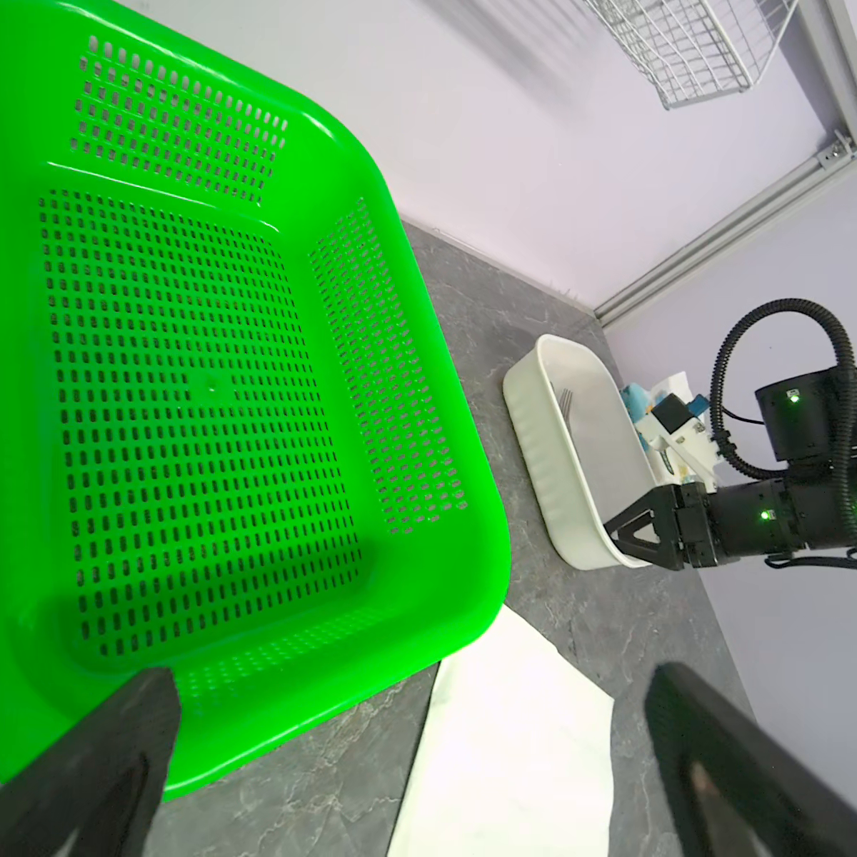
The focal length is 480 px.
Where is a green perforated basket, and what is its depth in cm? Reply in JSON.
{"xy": [210, 495], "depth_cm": 29.2}
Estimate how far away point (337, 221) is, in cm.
39.9
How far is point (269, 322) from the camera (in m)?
0.376
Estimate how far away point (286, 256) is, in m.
0.418
